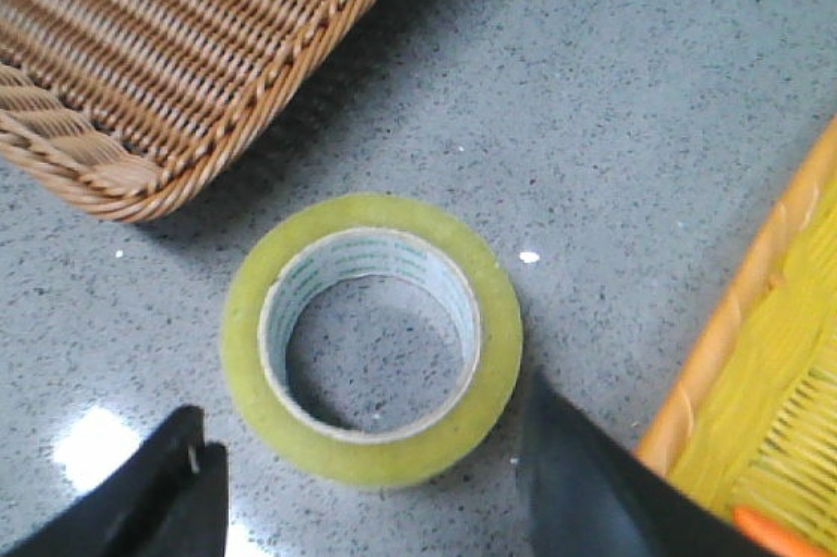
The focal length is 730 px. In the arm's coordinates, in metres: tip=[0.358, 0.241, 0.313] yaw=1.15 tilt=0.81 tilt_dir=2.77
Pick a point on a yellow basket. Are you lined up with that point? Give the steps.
Yellow basket: pixel (742, 433)
Going straight down, the gripper lands at: (395, 544)
Error right in the image: about 0.124 m
Error up in the image: about 0.032 m
Image right, in the arm's axes = (cos(yaw), sin(yaw)) = (cos(1.15), sin(1.15)) = (0.408, 0.913)
Image up, in the arm's axes = (-sin(yaw), cos(yaw)) = (-0.913, 0.408)
Move = error right * image right + error up * image up = 0.124 * (0.408, 0.913) + 0.032 * (-0.913, 0.408) = (0.021, 0.126) m
New position = tip + move = (0.358, 0.241) + (0.021, 0.126) = (0.379, 0.367) m
Distance to move = sqrt(0.021^2 + 0.126^2) = 0.128 m
Lined up (within 0.02 m)? 0.128 >= 0.02, so no
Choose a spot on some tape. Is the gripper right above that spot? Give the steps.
Tape: pixel (363, 233)
Going straight down, the gripper lands at: (395, 544)
Error right in the image: about -0.007 m
Error up in the image: about 0.107 m
Image right, in the arm's axes = (cos(yaw), sin(yaw)) = (cos(1.15), sin(1.15)) = (0.408, 0.913)
Image up, in the arm's axes = (-sin(yaw), cos(yaw)) = (-0.913, 0.408)
Move = error right * image right + error up * image up = -0.007 * (0.408, 0.913) + 0.107 * (-0.913, 0.408) = (-0.101, 0.037) m
New position = tip + move = (0.358, 0.241) + (-0.101, 0.037) = (0.257, 0.278) m
Distance to move = sqrt((-0.101)^2 + 0.037^2) = 0.108 m
Lined up (within 0.02 m)? 0.108 >= 0.02, so no
